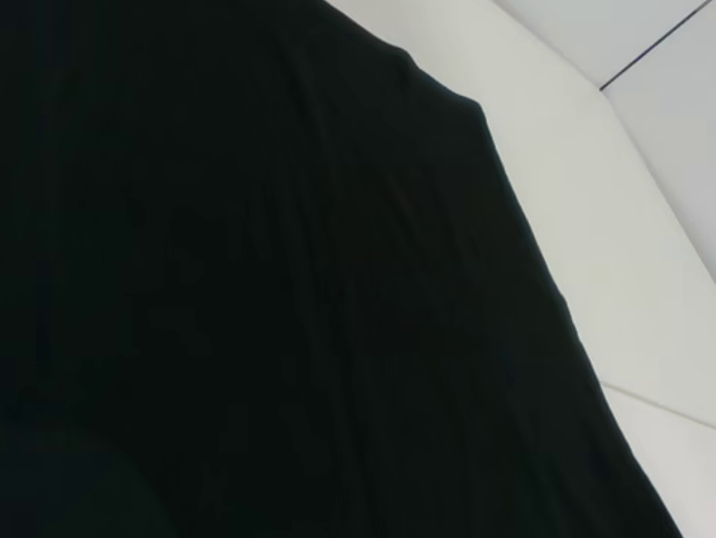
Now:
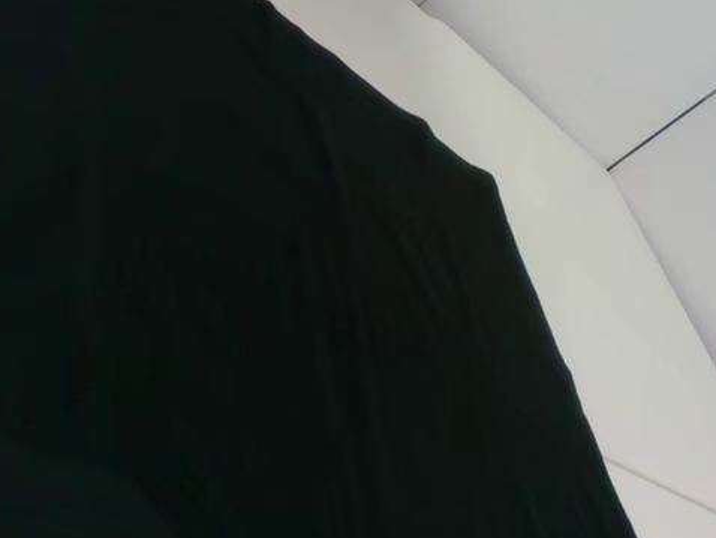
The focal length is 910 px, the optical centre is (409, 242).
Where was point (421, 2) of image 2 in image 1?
out of view
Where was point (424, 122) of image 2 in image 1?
[406, 52]
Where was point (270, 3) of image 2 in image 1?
out of view
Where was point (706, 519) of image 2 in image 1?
[706, 436]
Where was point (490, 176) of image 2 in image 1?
[477, 104]
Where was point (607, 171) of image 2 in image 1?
[600, 90]
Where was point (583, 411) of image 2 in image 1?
[578, 337]
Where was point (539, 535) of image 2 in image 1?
[537, 465]
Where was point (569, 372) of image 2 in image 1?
[563, 299]
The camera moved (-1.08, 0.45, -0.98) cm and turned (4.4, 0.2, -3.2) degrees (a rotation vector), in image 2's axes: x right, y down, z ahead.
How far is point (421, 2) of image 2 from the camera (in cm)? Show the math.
Same point in image 1: out of view, so can't triangulate
Depth ~ 103.6 cm
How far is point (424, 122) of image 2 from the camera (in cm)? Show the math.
Same point in image 1: (406, 52)
Lens distortion: small
With the camera's turn undone = (406, 52) rotated by (-4.4, -0.2, 3.2) degrees = (411, 124)
Shift in x = 411 - 424 = -13 px
Pixels from centre = 411 - 409 = 2 px
Depth = (focal length * move right - pixels from centre * move ahead) / shift = (910 * (-1.08) - 2 * (-0.98)) / (-13) = (-982.8 - (-1.96)) / (-13) = -980.84 / (-13) = 75.4 cm
